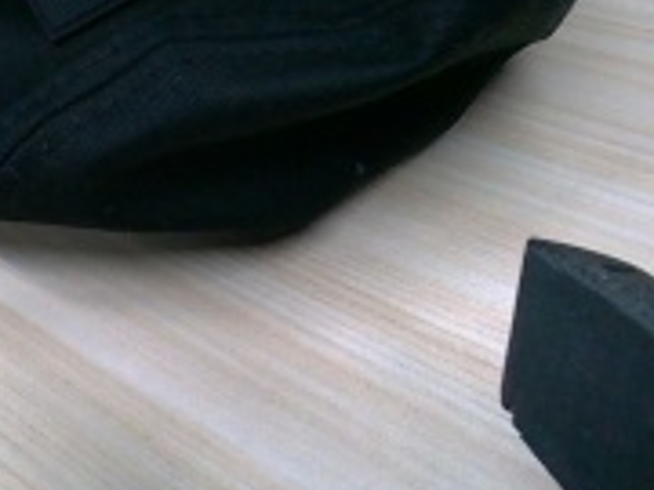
[request] For this image, determine the depth of the spot at pixel column 379, row 136. Use m. No need to be exact. Leave out the unit.
[reply] 0.19
[request] I want to know how far the spot at pixel column 390, row 117 is from the spot at pixel column 535, row 67. Use m. No need to be exact. Leave out the unit.
[reply] 0.05
[request] The spot at pixel column 641, row 357 or the spot at pixel column 114, row 212: which one is farther away from the camera?
[reply] spot at pixel column 114, row 212
